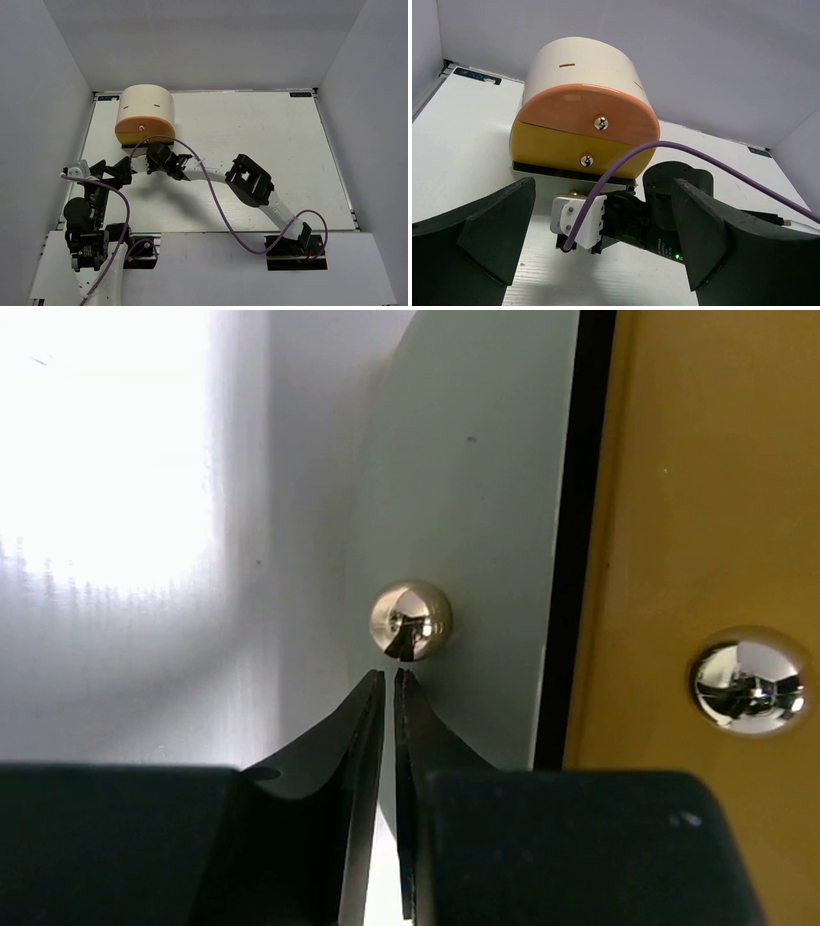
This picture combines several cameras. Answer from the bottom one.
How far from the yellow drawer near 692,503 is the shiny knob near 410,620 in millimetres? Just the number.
69
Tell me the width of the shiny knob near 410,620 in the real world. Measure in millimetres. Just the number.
23
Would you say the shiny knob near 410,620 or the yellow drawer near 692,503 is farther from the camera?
shiny knob
